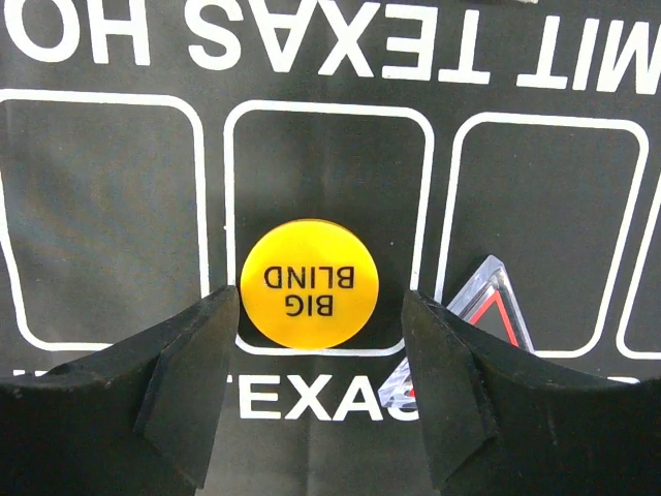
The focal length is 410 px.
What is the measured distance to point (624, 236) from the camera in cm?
15.3

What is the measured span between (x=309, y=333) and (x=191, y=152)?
7.5 cm

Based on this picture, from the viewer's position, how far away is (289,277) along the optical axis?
5.50 inches

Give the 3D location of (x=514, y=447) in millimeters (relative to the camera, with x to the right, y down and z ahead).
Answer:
(30, 32, 64)

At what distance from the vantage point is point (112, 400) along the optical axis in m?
0.063

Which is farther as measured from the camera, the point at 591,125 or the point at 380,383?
the point at 380,383

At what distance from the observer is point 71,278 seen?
14.7 centimetres

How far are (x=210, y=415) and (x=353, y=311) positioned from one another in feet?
0.187

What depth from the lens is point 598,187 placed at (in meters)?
0.147

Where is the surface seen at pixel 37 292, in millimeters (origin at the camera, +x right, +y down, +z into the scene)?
(-107, 17, 148)

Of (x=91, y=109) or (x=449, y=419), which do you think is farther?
(x=91, y=109)

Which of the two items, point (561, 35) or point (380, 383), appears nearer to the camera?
point (561, 35)

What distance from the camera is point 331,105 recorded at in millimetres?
135

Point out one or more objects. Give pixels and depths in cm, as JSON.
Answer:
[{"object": "black mat", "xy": [103, 238], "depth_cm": 14.4}]

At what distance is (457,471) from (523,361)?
0.100 feet

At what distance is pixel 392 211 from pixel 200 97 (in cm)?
7.5

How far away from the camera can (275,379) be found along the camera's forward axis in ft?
0.536

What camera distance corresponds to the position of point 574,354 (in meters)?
0.167
